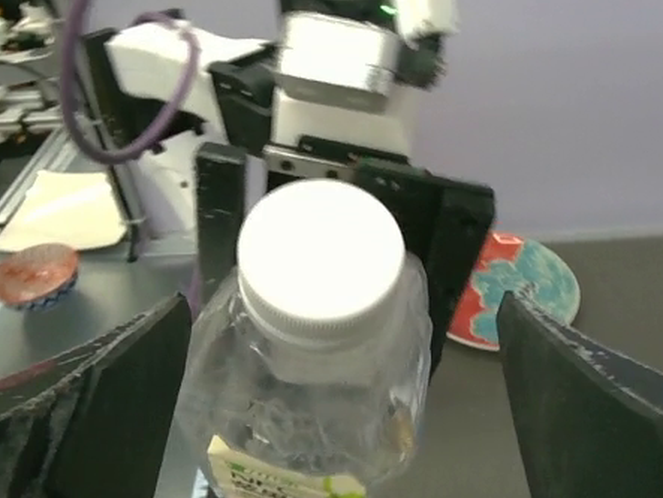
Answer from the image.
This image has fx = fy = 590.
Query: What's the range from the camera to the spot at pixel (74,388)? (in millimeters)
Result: 91 mm
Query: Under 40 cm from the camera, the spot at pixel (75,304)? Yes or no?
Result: no
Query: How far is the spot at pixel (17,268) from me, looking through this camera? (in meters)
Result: 0.856 m
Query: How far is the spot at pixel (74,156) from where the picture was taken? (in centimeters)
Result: 118.6 cm
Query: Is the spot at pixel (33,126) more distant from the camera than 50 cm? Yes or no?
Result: yes
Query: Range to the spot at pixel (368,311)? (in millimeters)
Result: 131 mm
